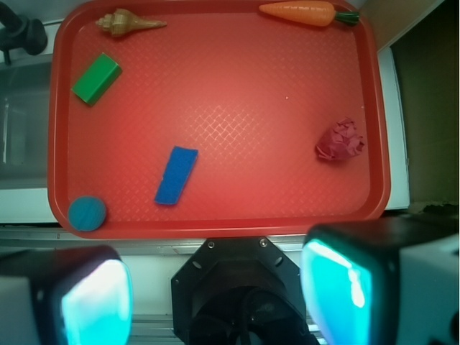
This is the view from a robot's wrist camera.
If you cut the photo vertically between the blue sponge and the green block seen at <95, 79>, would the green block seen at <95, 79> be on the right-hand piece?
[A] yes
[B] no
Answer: B
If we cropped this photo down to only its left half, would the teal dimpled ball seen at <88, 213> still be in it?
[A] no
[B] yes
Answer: B
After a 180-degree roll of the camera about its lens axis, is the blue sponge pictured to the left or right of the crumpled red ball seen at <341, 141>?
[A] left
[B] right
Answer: B
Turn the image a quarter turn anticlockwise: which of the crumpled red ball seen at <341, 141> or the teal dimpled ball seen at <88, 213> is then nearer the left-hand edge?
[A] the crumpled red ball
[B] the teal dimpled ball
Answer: A
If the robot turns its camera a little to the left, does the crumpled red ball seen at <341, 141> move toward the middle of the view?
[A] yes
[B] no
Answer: B
